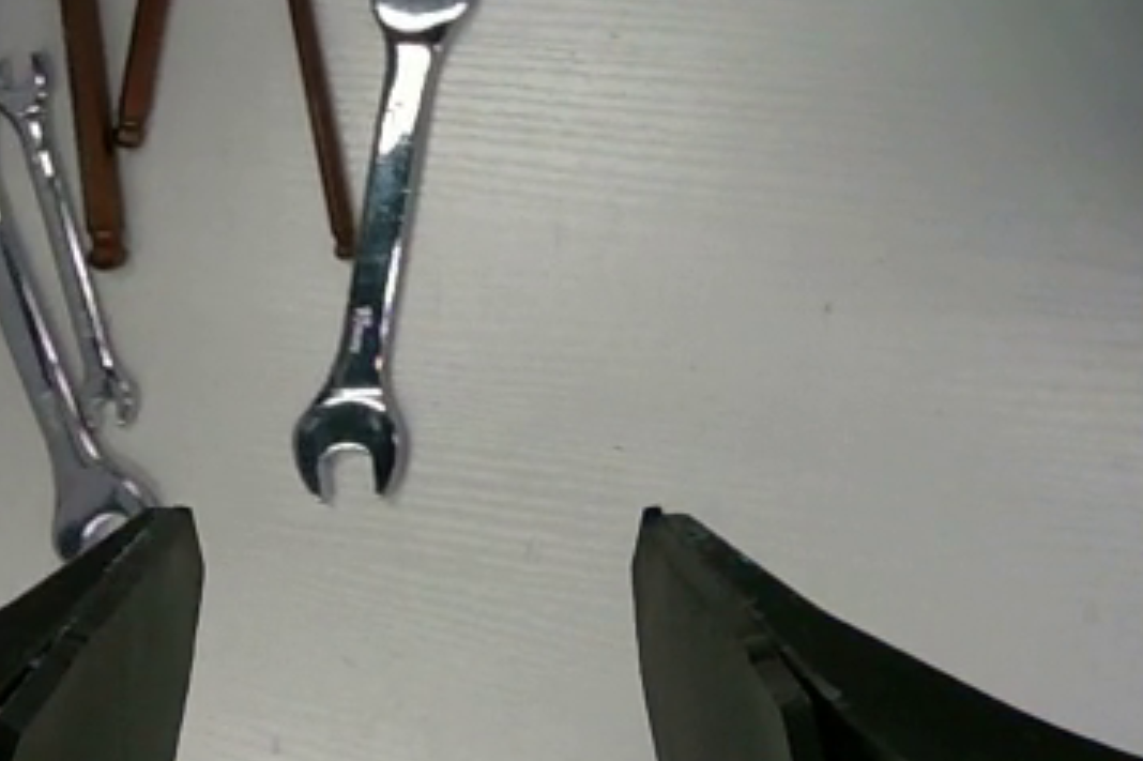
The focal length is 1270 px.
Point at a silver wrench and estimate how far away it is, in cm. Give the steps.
Location: (24, 107)
Endpoints: (21, 87), (108, 409)
Span in the image = √((108 − 21)² + (409 − 87)²) = 334 px
Physical span ≈ 10.4 cm
Depth = focal length × physical span ÷ span in the image = 1270 × 10.4 ÷ 334 = 39.5 cm
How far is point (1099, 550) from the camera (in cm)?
29.1
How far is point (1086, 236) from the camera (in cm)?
29.4
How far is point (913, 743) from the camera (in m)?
0.077
